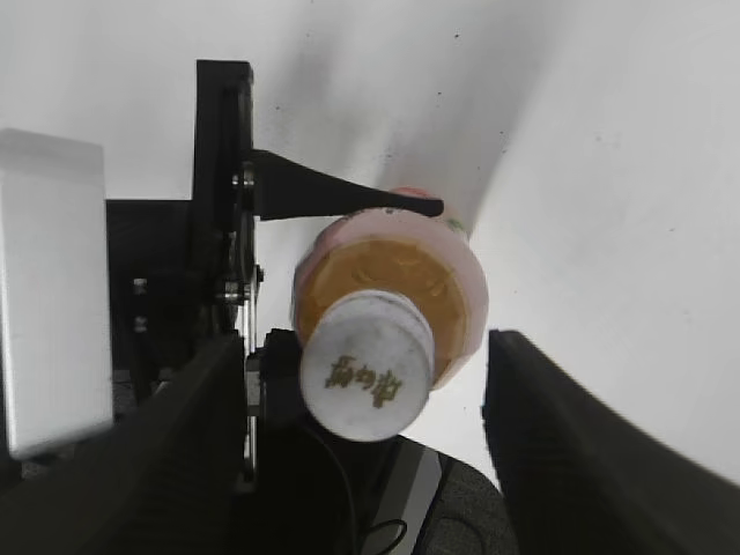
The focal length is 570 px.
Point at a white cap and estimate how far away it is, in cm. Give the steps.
Pixel: (368, 353)
Edge pixels: (367, 289), (367, 441)
Size in the image = 441 − 289 = 152 px
Real size ≈ 3.4 cm
Depth = focal length × real size / size in the image = 570 × 3.4 / 152 = 12.8 cm
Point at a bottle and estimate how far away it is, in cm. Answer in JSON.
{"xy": [424, 324], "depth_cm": 13.1}
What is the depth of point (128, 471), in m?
0.072
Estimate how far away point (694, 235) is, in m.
0.321
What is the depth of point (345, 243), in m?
0.168
